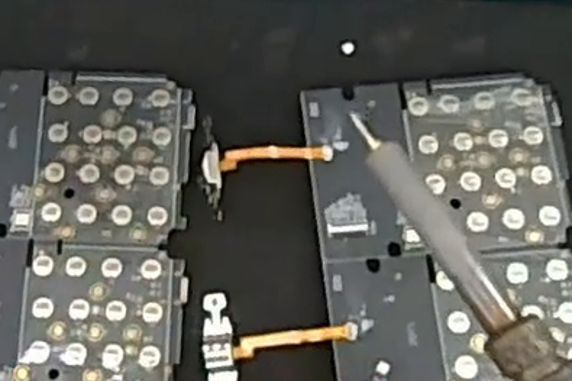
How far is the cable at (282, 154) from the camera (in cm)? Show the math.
Opposite edges: (219, 161), (332, 149)
Actual size ~ 3.6 cm
Size in the image = sqrt((332 - 219)**2 + (161 - 149)**2) = 114 px
Focal length ~ 930 px
Depth = focal length * actual size / size in the image = 930 * 3.6 / 114 = 29.4 cm
